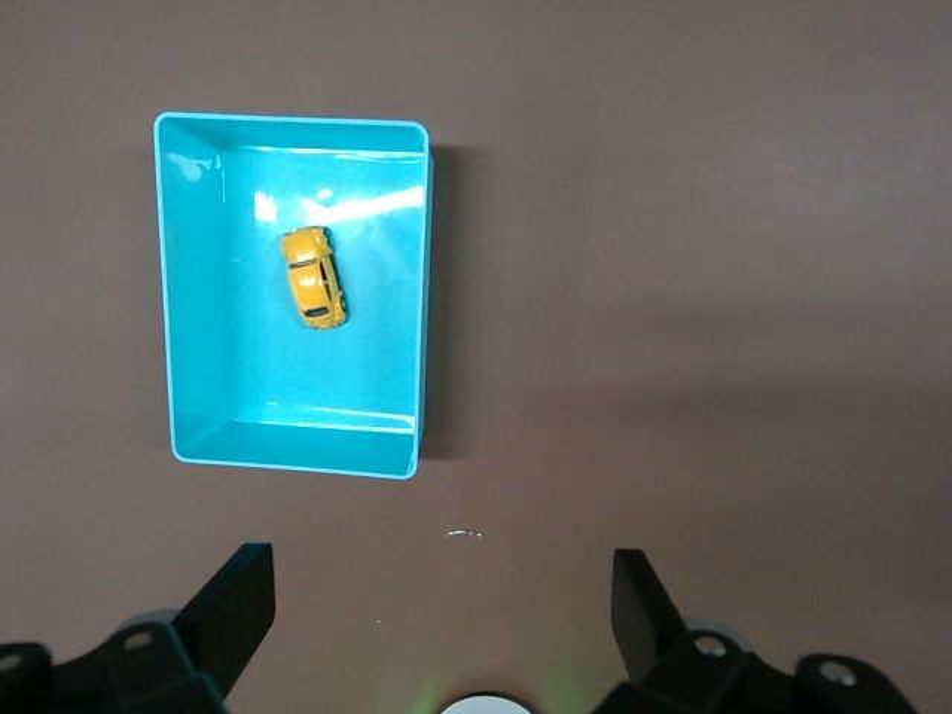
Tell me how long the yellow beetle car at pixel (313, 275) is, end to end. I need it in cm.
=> 10
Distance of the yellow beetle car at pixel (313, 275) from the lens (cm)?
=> 59
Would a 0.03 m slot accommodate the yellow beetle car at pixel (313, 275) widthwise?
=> Nope.
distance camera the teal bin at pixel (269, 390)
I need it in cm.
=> 65
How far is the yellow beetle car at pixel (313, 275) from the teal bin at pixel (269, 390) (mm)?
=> 149
